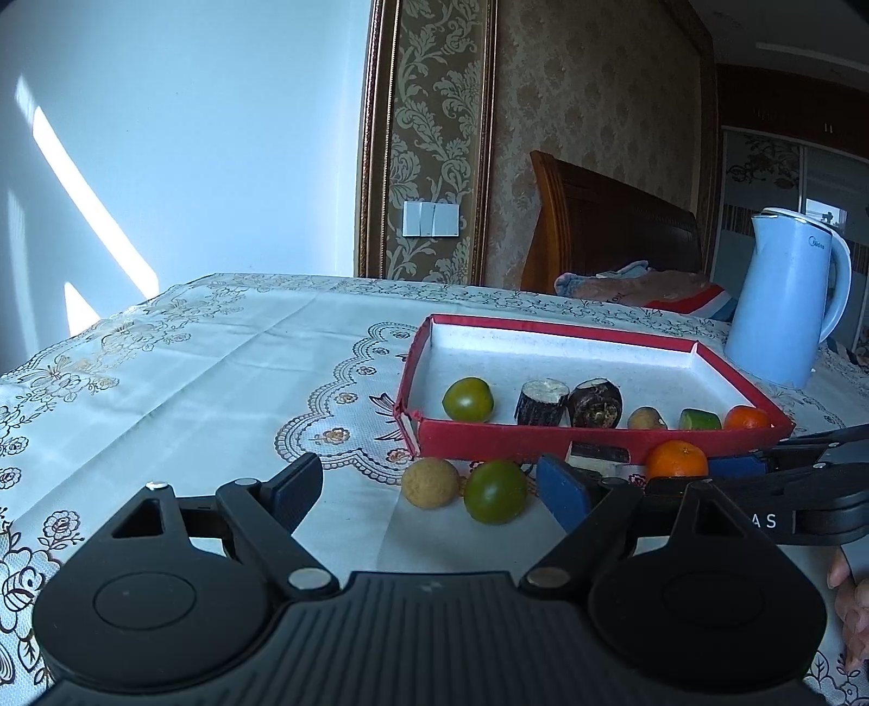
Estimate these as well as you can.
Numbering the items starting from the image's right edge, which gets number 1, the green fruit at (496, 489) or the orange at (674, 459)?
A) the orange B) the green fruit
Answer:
A
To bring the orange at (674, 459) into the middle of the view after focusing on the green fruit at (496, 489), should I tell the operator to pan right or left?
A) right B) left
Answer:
A
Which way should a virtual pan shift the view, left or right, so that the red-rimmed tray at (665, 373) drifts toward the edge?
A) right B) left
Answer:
B
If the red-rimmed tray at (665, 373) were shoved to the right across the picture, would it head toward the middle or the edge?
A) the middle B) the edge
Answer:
B
